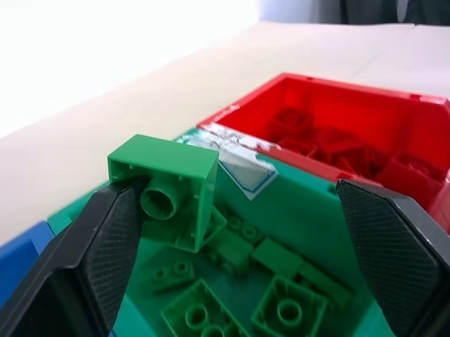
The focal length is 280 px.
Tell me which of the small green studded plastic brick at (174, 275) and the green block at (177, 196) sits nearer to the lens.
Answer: the green block
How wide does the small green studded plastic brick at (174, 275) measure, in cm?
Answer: about 1.6 centimeters
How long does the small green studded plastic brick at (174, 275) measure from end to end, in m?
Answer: about 0.029 meters
